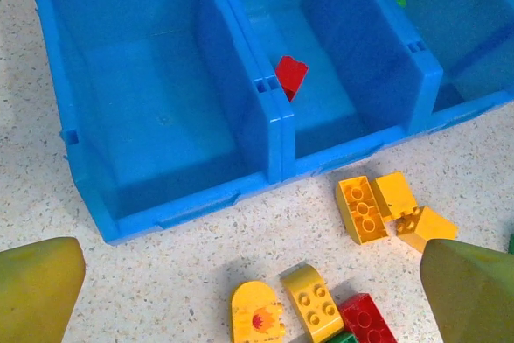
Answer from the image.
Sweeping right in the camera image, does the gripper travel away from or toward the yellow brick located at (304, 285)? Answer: toward
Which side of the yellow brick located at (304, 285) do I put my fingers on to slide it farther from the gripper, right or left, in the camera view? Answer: left
